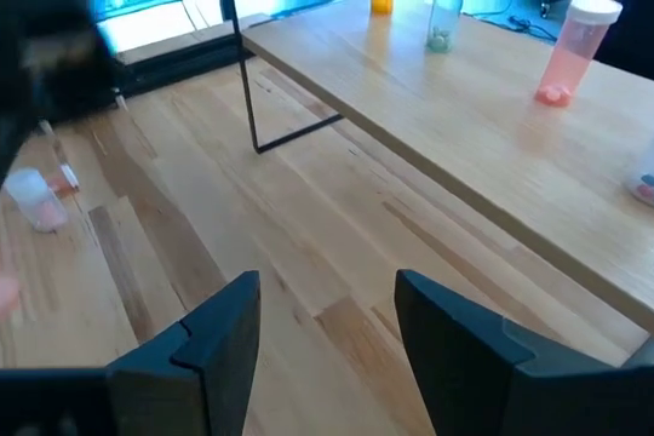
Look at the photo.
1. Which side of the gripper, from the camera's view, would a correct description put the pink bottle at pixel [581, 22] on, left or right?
Right.
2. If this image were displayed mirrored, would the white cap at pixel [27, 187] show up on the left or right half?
Right.
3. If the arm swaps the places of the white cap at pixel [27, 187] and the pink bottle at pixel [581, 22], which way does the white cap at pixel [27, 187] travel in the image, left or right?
Right.
